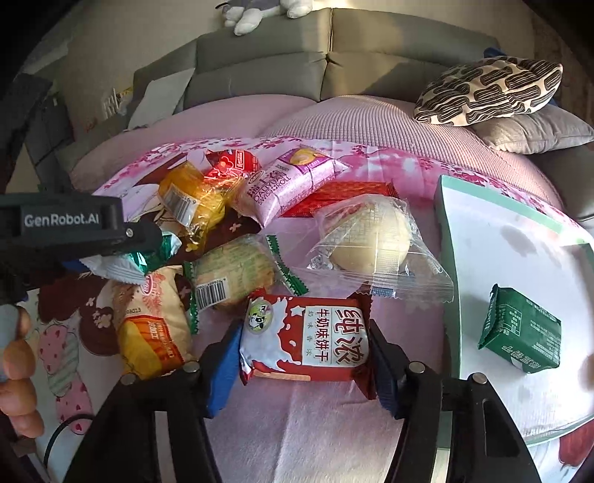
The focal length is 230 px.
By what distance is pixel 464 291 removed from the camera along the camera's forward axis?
0.446 feet

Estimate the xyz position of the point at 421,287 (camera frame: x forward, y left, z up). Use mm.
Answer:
(110, -65, -13)

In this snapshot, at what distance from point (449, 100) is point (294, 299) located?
518 mm

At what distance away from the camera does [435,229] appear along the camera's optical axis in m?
0.182

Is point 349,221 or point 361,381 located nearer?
point 361,381

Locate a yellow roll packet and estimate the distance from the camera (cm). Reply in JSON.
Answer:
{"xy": [152, 327], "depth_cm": 10.9}

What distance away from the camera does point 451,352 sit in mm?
94

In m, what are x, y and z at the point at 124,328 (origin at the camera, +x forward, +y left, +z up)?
(0.101, 0.105, -0.039)

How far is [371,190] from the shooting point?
208 millimetres

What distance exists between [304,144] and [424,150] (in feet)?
0.684

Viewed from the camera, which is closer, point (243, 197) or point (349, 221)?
point (349, 221)

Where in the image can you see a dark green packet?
[520, 334]

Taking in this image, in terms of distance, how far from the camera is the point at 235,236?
0.638ft

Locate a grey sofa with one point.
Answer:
[259,67]

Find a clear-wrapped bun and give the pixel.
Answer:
(371, 242)

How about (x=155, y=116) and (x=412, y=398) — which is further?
(x=155, y=116)

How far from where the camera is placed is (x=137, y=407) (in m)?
0.050

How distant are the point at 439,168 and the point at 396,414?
30.8 centimetres

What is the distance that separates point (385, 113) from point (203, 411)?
55.1 centimetres

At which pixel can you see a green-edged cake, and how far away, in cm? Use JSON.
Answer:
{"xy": [233, 275], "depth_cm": 14.2}

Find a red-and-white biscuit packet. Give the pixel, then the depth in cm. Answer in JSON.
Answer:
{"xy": [307, 334], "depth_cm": 10.3}

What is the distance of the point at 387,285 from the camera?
0.376 ft

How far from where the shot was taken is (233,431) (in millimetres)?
96
